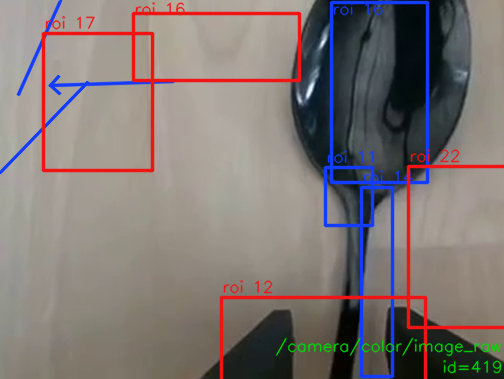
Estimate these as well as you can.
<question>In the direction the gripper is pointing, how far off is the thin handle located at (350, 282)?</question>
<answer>11 mm</answer>
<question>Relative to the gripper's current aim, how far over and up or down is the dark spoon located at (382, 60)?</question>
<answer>right: 8 mm, up: 54 mm</answer>
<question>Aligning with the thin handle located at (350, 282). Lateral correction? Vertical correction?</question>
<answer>right: 1 mm, up: 7 mm</answer>
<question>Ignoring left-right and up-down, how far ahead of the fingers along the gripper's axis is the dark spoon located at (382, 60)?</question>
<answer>23 mm</answer>
